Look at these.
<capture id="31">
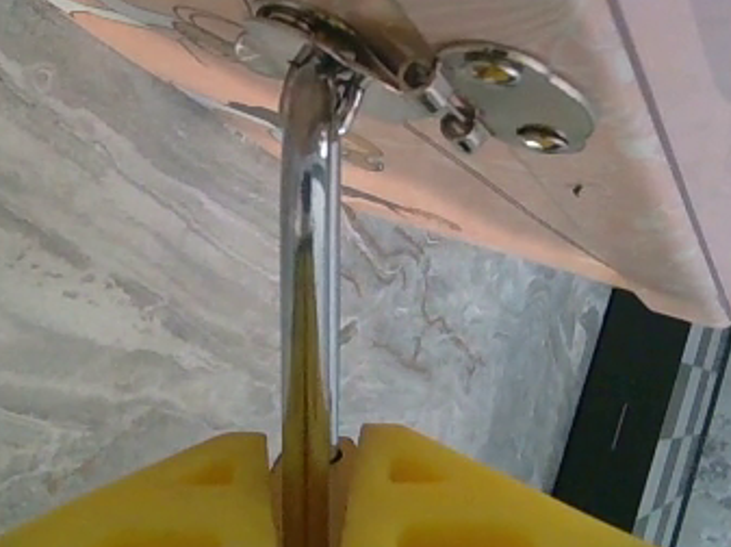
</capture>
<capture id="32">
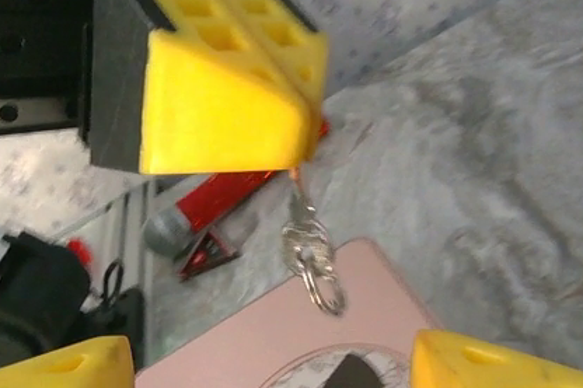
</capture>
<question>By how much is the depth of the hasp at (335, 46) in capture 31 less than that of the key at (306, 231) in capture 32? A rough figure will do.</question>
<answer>5 cm</answer>
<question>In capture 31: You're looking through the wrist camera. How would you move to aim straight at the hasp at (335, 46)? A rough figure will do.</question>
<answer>0 cm to the right / 5 cm up</answer>
